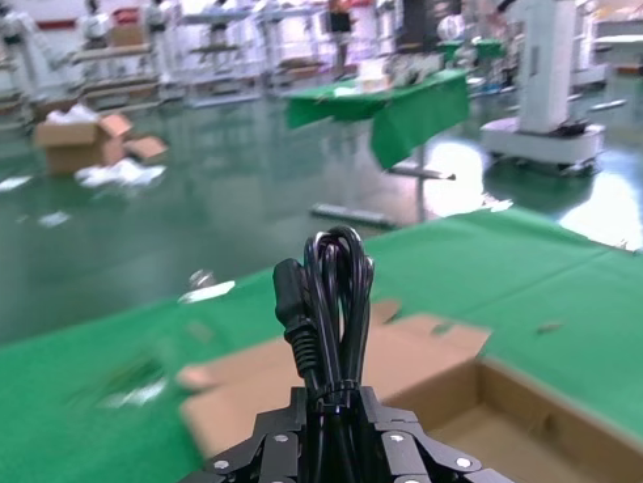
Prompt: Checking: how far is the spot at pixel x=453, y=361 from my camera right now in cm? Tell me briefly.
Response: In camera coordinates, the spot at pixel x=453, y=361 has a depth of 53 cm.

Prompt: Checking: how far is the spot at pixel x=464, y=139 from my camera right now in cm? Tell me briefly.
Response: In camera coordinates, the spot at pixel x=464, y=139 has a depth of 438 cm.

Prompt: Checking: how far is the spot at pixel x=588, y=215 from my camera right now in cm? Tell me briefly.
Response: In camera coordinates, the spot at pixel x=588, y=215 has a depth of 276 cm.

